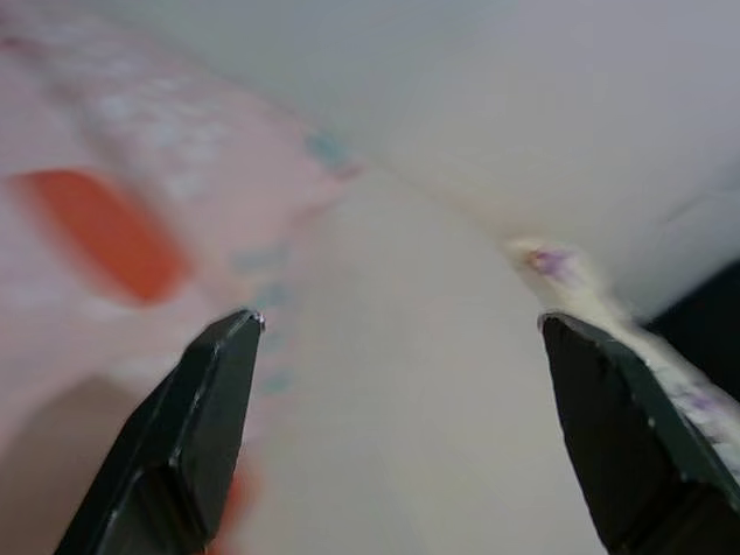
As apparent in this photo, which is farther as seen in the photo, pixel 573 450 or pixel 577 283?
pixel 577 283

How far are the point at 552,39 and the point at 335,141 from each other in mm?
426

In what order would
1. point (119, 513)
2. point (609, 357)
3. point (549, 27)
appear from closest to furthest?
point (119, 513) → point (609, 357) → point (549, 27)

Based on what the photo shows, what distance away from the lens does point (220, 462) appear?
8.2 centimetres

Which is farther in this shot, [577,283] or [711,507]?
[577,283]

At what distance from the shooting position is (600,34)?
0.850 m

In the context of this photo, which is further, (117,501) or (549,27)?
(549,27)

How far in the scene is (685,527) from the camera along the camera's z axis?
6.7 cm

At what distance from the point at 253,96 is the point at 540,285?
697 millimetres

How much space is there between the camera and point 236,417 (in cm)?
9.2

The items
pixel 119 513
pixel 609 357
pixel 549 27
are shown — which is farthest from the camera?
pixel 549 27

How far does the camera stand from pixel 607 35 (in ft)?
2.805

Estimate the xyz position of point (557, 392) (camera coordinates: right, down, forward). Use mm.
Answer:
(42, 26, 105)

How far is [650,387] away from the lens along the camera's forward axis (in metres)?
0.078

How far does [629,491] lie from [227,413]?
0.069 metres

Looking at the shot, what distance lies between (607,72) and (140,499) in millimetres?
1051

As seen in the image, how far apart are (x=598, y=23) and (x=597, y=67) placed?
0.076 m

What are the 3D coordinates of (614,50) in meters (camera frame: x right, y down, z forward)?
(0.455, -0.423, 0.874)

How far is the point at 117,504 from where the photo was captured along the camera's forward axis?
6.1cm

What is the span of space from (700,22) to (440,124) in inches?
21.19

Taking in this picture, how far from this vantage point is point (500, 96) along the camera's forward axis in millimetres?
867

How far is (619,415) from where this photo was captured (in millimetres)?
79

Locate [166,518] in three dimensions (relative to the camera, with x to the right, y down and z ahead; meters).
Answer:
(-0.030, 0.036, 0.070)
